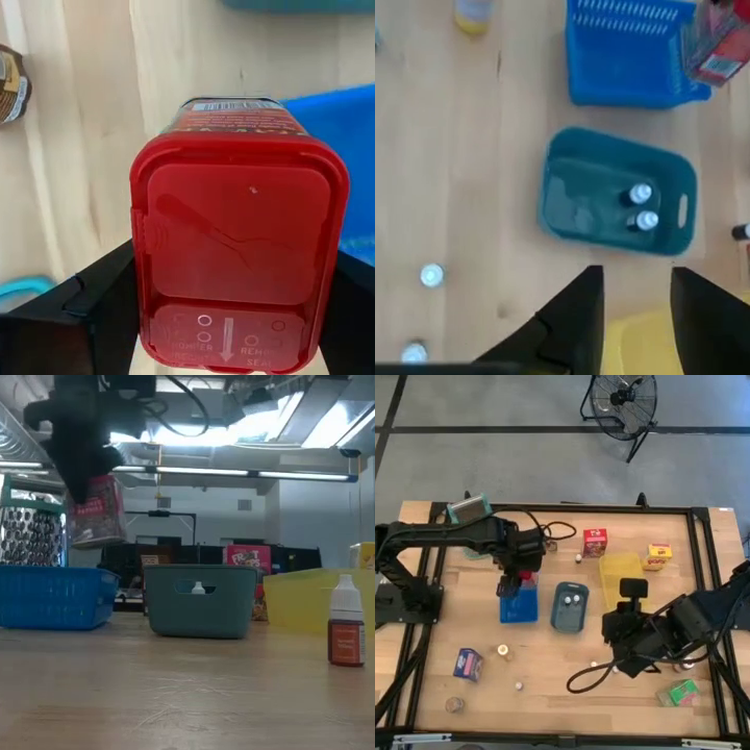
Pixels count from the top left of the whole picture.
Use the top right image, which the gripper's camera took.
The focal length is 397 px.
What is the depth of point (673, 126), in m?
0.471
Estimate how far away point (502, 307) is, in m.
0.372
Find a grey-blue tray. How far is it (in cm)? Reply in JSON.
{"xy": [617, 196], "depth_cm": 42.9}
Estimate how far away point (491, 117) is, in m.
0.393
